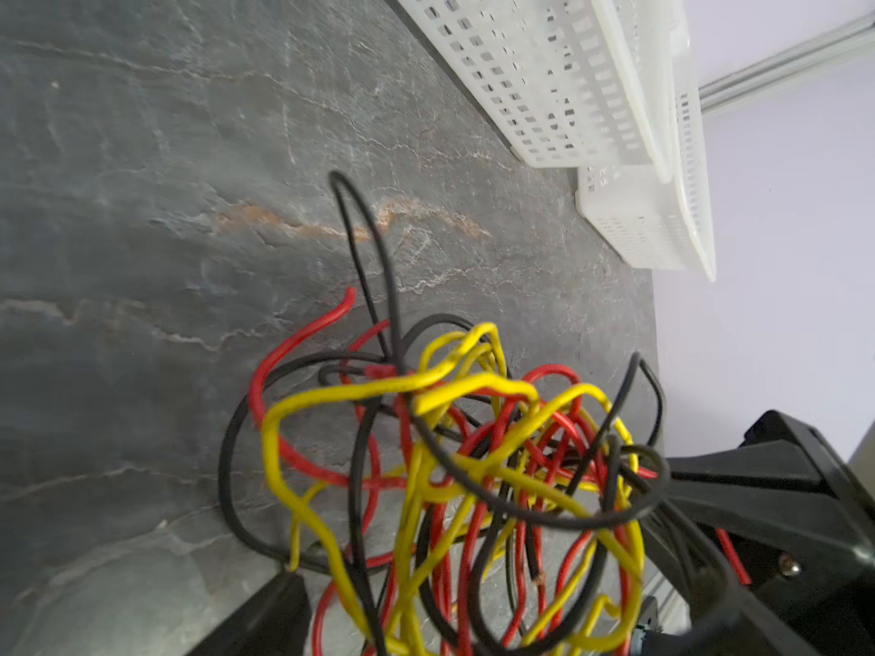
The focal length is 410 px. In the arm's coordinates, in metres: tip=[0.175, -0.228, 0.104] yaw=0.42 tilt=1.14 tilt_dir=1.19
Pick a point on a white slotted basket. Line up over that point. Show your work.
White slotted basket: at (555, 65)
Going straight down, the gripper lands at: (425, 588)
Offset right in the picture ≈ 0.087 m
Offset up in the picture ≈ 0.222 m
Picture right, in the arm's axes = (cos(yaw), sin(yaw)) = (cos(0.42), sin(0.42)) = (0.913, 0.408)
Picture up, in the arm's axes = (-sin(yaw), cos(yaw)) = (-0.408, 0.913)
Move = offset right × picture right + offset up × picture up = 0.087 × (0.913, 0.408) + 0.222 × (-0.408, 0.913) = (-0.011, 0.238) m
New position = tip + move = (0.175, -0.228) + (-0.011, 0.238) = (0.164, 0.010) m
Length of the move = √((-0.011)² + 0.238²) = 0.238 m
Lined up to begin with (within 0.02 m)? 0.238 ≥ 0.02, so no
